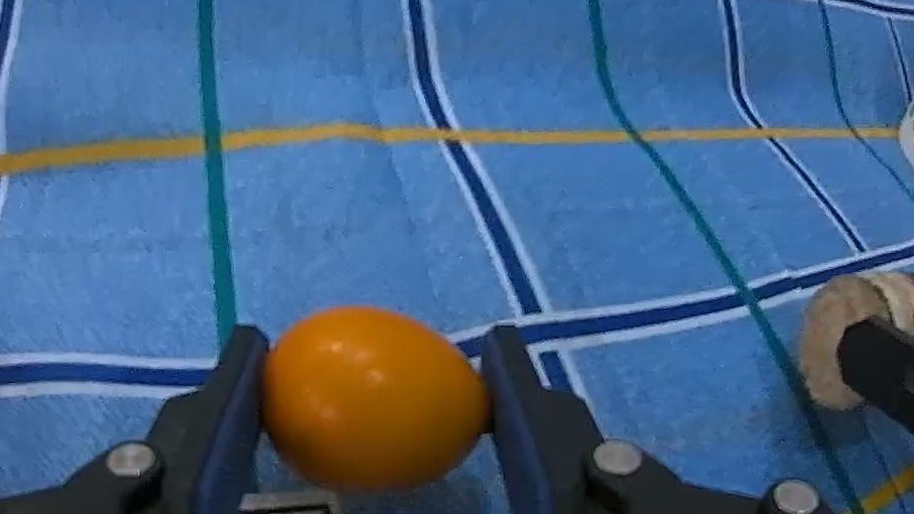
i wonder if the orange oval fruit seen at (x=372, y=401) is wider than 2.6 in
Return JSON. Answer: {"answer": false}
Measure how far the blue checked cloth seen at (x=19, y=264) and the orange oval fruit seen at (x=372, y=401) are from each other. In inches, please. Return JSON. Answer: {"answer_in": 4.6}
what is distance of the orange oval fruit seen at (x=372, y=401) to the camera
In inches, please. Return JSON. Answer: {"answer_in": 3.7}
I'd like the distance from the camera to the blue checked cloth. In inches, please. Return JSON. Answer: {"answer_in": 6.1}
